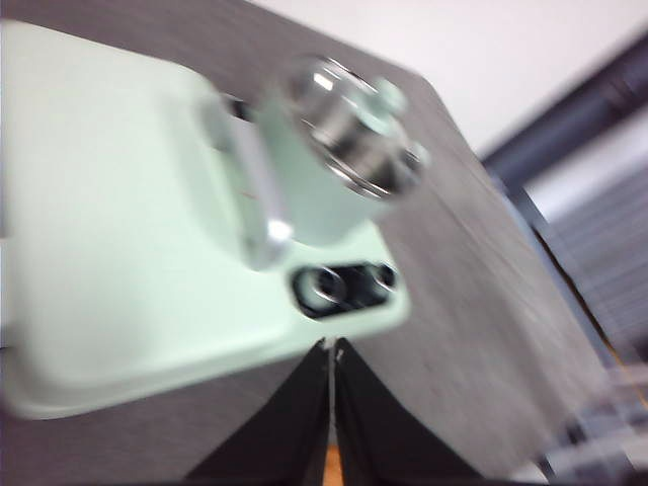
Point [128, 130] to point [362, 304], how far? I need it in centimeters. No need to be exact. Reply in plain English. About 24 cm.
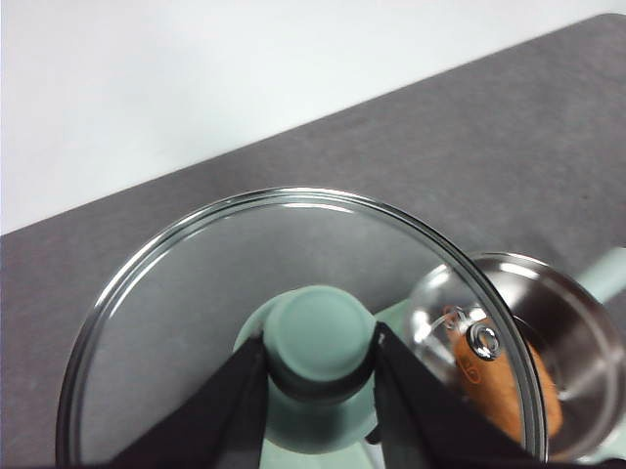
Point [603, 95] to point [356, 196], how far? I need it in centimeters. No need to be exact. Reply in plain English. About 66 cm.
